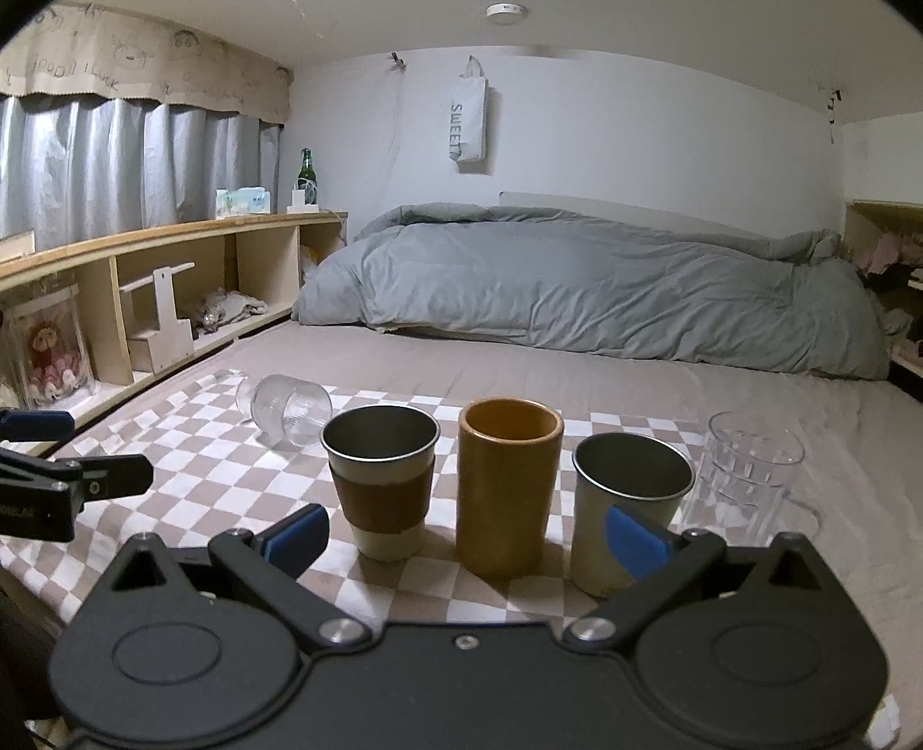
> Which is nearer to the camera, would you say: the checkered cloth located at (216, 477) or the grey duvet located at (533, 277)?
The checkered cloth
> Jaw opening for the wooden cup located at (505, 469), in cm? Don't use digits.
Six centimetres
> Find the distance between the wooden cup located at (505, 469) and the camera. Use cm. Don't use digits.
Twenty-six centimetres
